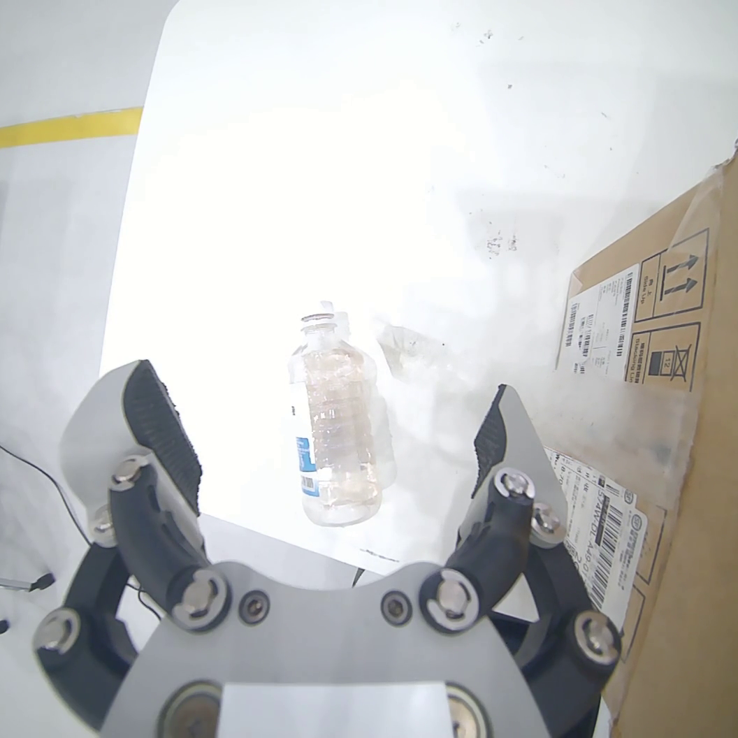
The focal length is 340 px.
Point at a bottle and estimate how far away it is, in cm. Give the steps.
Location: (333, 377)
Edges: (329, 302), (339, 526)
Size in the image = √((339 - 329)² + (526 - 302)²) = 224 px
Real size ≈ 19.6 cm
Distance from the camera = focal length · real size / size in the image = 340 · 19.6 / 224 = 29.8 cm
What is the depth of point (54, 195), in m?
1.188
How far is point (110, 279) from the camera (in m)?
1.123
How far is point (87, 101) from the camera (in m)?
1.154
